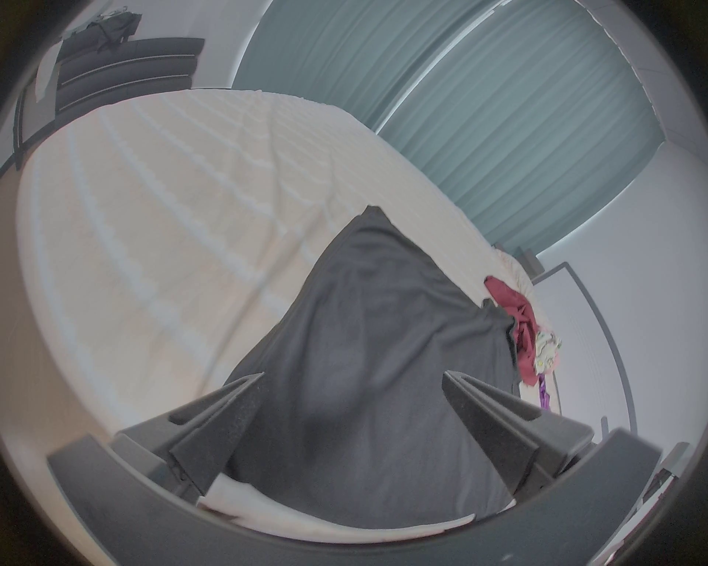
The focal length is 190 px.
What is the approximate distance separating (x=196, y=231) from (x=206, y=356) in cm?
11.9

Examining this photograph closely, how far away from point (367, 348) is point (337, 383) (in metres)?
0.05

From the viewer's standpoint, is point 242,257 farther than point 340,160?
No

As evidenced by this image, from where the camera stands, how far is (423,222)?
518 mm

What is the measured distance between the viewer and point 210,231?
0.523ft

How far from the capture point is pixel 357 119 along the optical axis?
1.19m

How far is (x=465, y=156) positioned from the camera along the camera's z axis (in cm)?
114.1

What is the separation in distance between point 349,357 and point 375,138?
1115 millimetres

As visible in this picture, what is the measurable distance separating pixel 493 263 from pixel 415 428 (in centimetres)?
103.4

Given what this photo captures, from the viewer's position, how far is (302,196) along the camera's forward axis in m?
0.27

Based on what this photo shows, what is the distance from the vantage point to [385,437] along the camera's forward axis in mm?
148

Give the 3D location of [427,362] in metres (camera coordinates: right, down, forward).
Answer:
(0.095, 0.102, 0.227)

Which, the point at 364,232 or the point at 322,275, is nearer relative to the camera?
the point at 322,275

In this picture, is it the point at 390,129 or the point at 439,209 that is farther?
the point at 390,129

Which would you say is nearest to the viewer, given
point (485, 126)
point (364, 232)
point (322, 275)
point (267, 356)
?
point (267, 356)

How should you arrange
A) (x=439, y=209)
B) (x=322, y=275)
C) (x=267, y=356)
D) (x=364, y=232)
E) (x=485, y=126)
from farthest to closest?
(x=485, y=126) > (x=439, y=209) > (x=364, y=232) > (x=322, y=275) > (x=267, y=356)

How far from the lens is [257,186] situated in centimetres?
22.2

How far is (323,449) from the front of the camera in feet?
0.38

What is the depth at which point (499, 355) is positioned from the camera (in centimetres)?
37.6

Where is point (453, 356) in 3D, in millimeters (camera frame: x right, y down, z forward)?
(157, 115, 270)

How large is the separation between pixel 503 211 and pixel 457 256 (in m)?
1.31

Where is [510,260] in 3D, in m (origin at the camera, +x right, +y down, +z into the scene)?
(1.154, -0.166, 1.154)

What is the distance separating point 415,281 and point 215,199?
29.9cm
